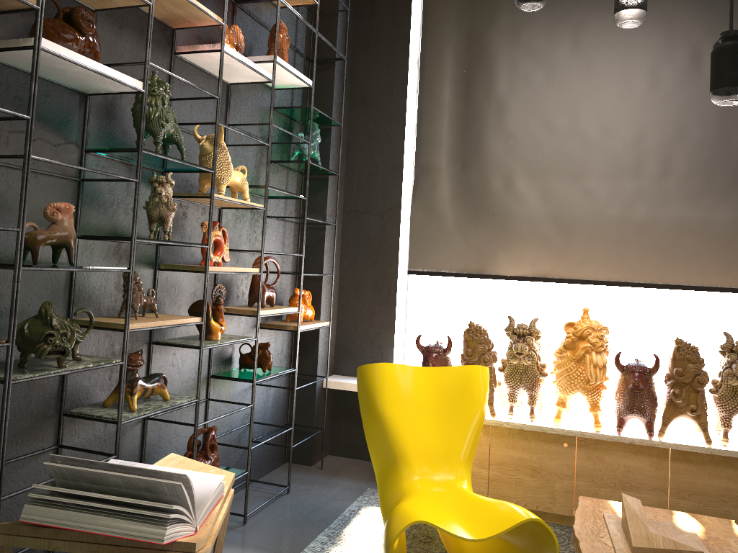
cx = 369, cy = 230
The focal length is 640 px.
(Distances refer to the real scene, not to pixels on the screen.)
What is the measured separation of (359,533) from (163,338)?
1372 mm

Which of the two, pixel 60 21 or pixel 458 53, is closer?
pixel 60 21

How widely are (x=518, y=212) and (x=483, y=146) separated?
1.65ft

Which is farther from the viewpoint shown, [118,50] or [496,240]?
[496,240]

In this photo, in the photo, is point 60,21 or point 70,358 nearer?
point 60,21

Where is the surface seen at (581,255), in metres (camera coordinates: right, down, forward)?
(1.35, 0.16, 4.05)

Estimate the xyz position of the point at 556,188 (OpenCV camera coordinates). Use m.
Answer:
(1.21, -0.27, 4.13)

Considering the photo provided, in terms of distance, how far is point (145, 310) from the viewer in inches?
106

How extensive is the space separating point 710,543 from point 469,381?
1.14 metres

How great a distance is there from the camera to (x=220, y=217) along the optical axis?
133 inches

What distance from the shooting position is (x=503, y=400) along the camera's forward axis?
3.87 meters

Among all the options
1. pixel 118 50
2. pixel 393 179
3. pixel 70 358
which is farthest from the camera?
pixel 393 179

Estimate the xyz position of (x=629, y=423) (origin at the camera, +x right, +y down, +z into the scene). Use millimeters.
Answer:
(1483, 1098, 3628)

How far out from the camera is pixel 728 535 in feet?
8.65

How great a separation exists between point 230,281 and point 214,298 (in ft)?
1.39

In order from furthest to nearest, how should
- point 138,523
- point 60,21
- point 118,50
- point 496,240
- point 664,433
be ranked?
point 496,240 > point 664,433 > point 118,50 > point 60,21 > point 138,523

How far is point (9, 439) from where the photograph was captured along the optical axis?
2.19 meters

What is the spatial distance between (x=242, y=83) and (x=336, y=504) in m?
2.38

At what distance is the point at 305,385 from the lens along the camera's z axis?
3856 millimetres

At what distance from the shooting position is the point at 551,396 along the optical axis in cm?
416

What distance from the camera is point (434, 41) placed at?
447 cm

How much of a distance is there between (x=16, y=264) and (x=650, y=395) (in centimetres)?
295

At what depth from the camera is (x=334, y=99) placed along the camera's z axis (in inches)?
172
